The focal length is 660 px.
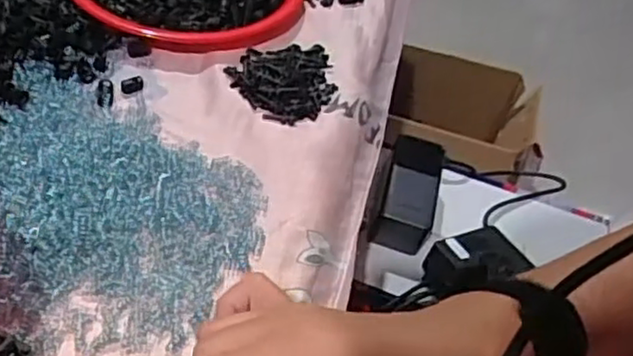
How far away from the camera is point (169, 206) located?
48.7cm

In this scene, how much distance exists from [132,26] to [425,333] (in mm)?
425

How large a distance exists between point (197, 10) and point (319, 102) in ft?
0.519

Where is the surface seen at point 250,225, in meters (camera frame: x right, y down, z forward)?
(-0.050, 0.036, 0.495)

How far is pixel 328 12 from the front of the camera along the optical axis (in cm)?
74.4

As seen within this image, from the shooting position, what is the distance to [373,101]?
0.649 m

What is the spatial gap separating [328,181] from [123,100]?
0.639ft

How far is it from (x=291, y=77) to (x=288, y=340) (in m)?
0.353

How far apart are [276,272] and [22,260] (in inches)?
7.05

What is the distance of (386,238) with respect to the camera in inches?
28.71

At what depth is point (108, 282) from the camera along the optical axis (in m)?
0.430

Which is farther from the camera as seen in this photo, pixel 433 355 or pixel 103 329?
pixel 103 329

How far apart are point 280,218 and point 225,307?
16.5 cm

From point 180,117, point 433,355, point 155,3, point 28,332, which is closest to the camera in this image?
point 433,355

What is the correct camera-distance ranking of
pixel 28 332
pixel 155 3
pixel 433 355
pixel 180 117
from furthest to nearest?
1. pixel 155 3
2. pixel 180 117
3. pixel 28 332
4. pixel 433 355

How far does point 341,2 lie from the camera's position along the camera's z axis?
76.2cm

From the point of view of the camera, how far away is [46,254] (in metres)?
0.422

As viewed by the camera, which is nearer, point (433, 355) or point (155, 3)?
point (433, 355)

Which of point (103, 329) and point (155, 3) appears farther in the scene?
point (155, 3)

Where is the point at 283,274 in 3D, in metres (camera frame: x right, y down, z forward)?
(-0.025, 0.069, 0.475)

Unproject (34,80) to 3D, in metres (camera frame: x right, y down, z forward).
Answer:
(-0.244, -0.086, 0.537)

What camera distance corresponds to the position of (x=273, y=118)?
0.578 meters

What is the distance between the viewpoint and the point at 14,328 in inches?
15.32
